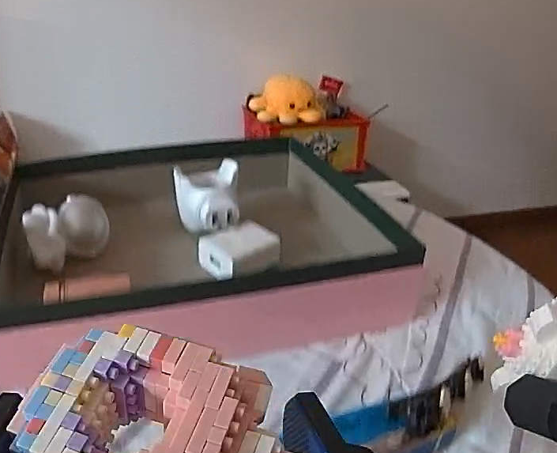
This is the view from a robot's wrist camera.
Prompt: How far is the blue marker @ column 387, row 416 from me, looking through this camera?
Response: 9.4 inches.

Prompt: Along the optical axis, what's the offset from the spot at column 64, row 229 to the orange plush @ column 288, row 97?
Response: 37.3 inches.

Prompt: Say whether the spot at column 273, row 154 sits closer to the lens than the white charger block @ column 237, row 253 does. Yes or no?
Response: No.

